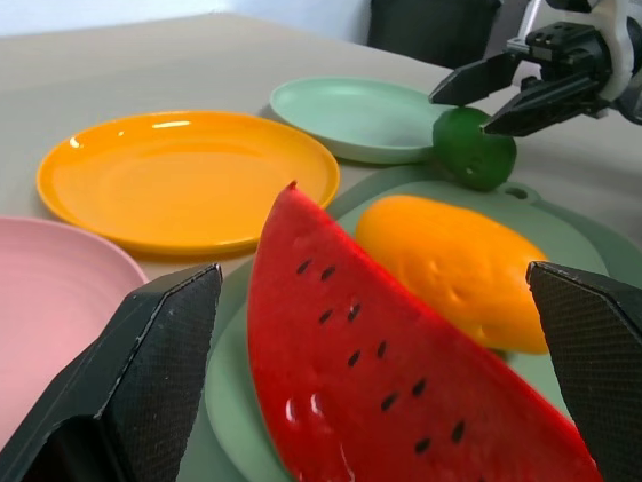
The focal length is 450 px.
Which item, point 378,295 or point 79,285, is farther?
point 79,285

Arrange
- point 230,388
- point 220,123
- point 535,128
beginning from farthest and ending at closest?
1. point 220,123
2. point 535,128
3. point 230,388

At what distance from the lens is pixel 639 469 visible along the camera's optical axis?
64 mm

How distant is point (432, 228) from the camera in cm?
21.1

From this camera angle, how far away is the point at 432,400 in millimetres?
115

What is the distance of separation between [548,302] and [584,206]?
0.30 m

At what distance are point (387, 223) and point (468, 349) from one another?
0.360 feet

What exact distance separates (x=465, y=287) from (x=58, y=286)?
192 millimetres

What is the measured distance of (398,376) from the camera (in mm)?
123

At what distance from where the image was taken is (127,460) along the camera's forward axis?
6.1cm

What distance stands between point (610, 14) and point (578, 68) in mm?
37

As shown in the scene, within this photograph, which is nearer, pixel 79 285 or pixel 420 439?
pixel 420 439

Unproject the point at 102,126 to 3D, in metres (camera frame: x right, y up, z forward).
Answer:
(-0.171, 0.090, 0.354)

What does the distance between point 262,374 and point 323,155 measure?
0.728 feet

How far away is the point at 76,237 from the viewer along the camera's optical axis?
232 mm

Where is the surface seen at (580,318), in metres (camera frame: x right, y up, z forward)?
(0.047, -0.014, 0.080)

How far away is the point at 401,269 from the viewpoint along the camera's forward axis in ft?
0.66

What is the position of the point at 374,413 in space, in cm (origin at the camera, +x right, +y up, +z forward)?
(1.5, -4.8, 12.5)

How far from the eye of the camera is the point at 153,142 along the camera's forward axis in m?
0.37

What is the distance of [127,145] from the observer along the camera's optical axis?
0.36 m

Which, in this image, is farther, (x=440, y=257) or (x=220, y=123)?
(x=220, y=123)

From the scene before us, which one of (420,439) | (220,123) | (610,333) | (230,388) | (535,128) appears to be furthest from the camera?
(220,123)

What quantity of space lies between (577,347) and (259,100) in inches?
18.32
